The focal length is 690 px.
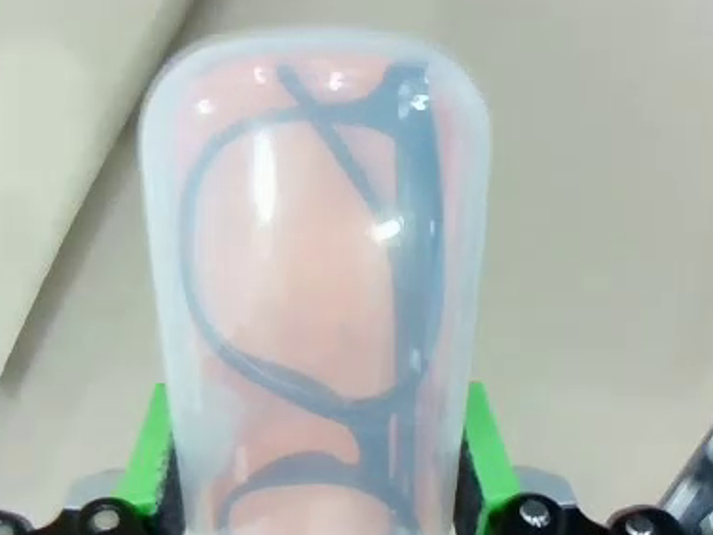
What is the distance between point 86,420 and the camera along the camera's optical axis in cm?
33.0

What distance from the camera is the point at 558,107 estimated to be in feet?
1.036

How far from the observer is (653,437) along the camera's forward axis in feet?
1.211

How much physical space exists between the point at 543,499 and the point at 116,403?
274mm

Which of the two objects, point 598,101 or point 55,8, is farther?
point 598,101

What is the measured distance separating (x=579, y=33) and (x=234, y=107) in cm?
25.2

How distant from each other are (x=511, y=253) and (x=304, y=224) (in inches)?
9.25

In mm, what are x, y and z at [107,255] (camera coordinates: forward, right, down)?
(311, -118, -5)

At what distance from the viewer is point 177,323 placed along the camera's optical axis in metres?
0.120

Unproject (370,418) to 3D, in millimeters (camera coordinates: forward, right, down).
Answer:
(121, 3, 27)

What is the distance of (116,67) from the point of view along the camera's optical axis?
25.5 cm

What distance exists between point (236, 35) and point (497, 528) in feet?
0.829

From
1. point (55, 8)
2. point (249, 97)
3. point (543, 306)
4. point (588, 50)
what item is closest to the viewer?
point (249, 97)

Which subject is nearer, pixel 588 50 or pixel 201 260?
pixel 201 260

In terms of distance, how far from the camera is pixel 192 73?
0.361ft

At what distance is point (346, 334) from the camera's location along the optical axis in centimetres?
11.7

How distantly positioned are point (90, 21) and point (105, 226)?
10.3 centimetres

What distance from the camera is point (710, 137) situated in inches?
12.91

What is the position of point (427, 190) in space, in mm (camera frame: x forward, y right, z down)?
(112, 12, -13)

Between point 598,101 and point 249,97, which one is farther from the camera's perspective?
point 598,101

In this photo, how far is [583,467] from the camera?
368mm

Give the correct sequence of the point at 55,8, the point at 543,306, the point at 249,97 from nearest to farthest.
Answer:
the point at 249,97, the point at 55,8, the point at 543,306
